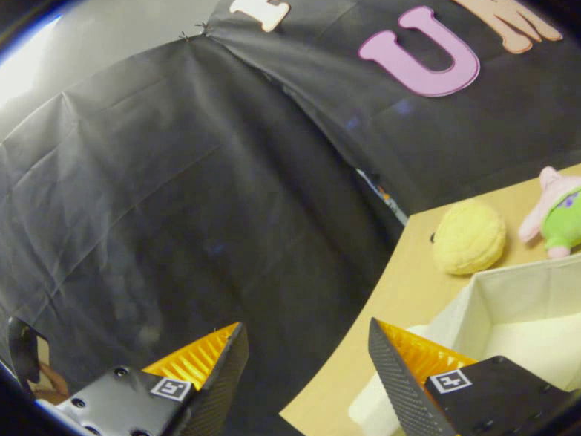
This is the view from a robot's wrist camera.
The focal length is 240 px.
> The wooden table located at (x=392, y=303) and the spot at (x=236, y=203): which is further from the camera?
Options: the spot at (x=236, y=203) | the wooden table located at (x=392, y=303)
the spot at (x=236, y=203)
> At what distance from the camera does the black cloth wall located at (x=184, y=200) appear?
Options: 61.9 cm | 108.9 cm
61.9 cm
> The yellow plush ball located at (x=469, y=237) is how far from the camera?
Options: 285.4 cm | 34.3 cm | 140.9 cm | 69.5 cm
34.3 cm
> For this image, determine the depth of the spot at (x=442, y=73).
Options: 101.9 cm | 46.7 cm | 485.5 cm | 222.5 cm
46.7 cm
